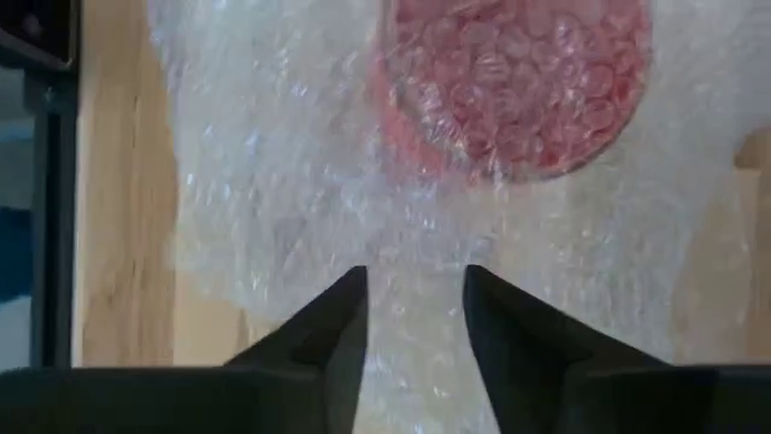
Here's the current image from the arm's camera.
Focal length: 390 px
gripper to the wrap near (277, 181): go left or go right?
I'm going with left.
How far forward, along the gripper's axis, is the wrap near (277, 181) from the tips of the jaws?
Estimated 108 mm.
